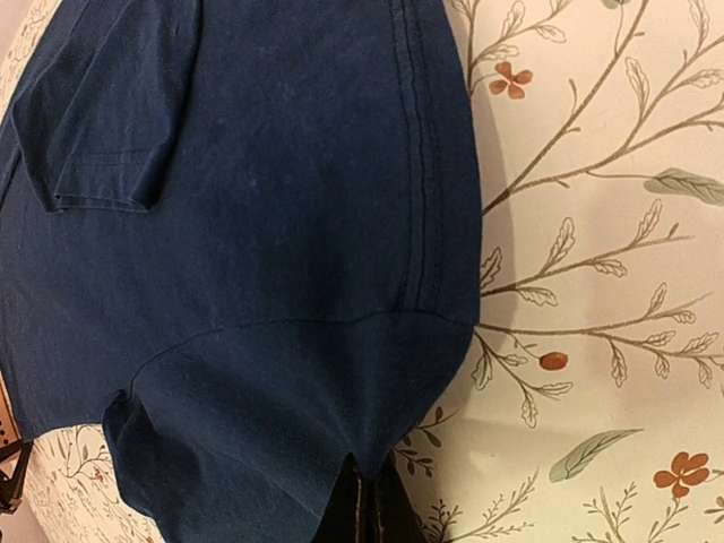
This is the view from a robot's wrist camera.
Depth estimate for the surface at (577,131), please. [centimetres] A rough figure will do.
It's about 9 cm away.

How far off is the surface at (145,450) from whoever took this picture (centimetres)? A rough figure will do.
Its depth is about 18 cm.

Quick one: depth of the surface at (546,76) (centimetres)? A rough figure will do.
Estimated at 9 cm.

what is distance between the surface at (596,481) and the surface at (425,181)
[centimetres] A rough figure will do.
roughly 11 cm

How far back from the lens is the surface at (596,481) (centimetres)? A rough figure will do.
9 cm.

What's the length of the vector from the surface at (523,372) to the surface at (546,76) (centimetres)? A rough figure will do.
Roughly 8 cm.

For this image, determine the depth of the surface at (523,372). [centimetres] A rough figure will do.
The camera is 10 cm from the surface at (523,372).

